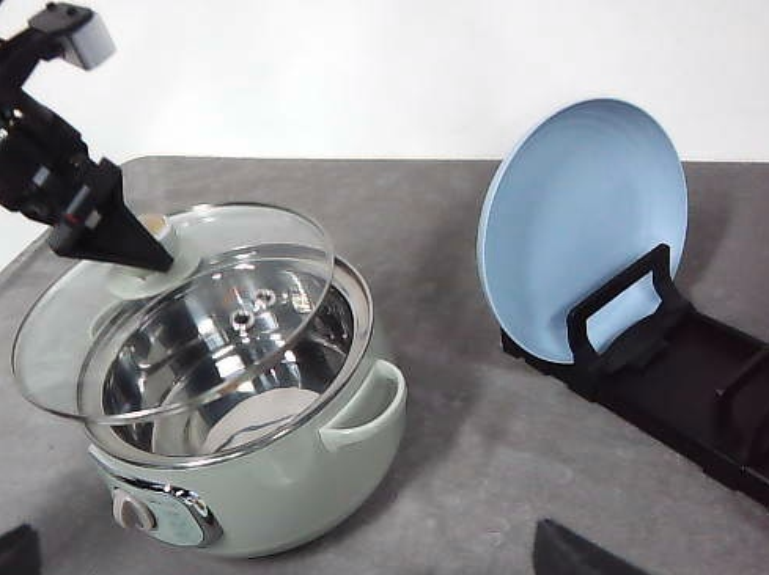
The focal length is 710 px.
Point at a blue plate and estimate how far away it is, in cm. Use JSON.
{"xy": [585, 195], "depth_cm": 56.3}
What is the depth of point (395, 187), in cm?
86.2
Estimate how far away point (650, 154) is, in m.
0.558
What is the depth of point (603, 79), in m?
0.726
